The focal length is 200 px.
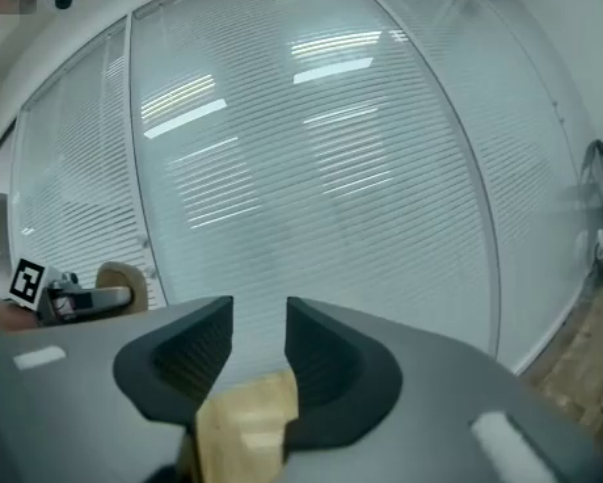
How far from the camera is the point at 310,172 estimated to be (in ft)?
1.757

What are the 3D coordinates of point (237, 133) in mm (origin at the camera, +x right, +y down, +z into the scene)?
(-181, -319, 507)

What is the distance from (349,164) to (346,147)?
51 millimetres

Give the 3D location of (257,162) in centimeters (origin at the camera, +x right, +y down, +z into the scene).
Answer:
(-12.1, -22.4, 52.1)

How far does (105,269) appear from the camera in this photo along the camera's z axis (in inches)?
7.71

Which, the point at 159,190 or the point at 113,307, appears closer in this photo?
the point at 113,307

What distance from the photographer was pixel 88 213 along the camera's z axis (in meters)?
0.481

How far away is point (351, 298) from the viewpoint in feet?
1.898

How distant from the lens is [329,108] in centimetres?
51.9

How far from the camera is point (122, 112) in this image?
45.1 cm

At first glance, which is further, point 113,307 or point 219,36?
point 219,36

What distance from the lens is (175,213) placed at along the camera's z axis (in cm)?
51.5

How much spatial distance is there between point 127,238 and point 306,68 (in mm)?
824

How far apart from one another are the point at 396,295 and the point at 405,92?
641 millimetres

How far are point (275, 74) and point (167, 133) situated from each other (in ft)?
1.360

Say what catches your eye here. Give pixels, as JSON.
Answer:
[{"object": "tabletop", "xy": [247, 432]}]

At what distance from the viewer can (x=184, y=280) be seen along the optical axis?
0.536 metres
